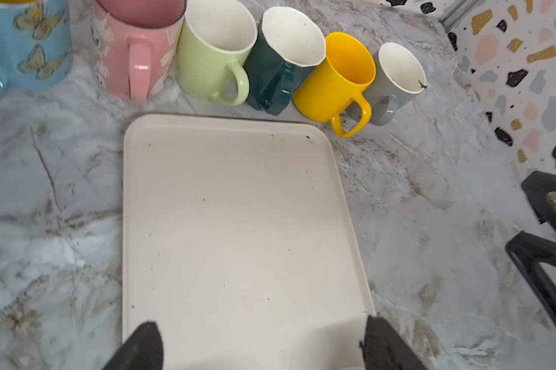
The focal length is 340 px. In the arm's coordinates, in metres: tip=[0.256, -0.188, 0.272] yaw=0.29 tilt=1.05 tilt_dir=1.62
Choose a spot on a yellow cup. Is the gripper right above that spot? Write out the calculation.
Yellow cup: pixel (335, 86)
Where the gripper would land: (145, 359)
Offset right in the picture ≈ 0.176 m
Offset up in the picture ≈ 0.277 m
Picture right, in the arm's axes = (cos(yaw), sin(yaw)) = (cos(0.29), sin(0.29)) = (0.958, 0.286)
Picture up, in the arm's axes = (-sin(yaw), cos(yaw)) = (-0.286, 0.958)
Move = offset right × picture right + offset up × picture up = 0.176 × (0.958, 0.286) + 0.277 × (-0.286, 0.958) = (0.089, 0.316) m
Target = tip + move = (0.256, -0.188) + (0.089, 0.316) = (0.345, 0.128) m
Length of the move = √(0.089² + 0.316²) = 0.328 m
Lined up (within 0.02 m)? 0.328 ≥ 0.02, so no
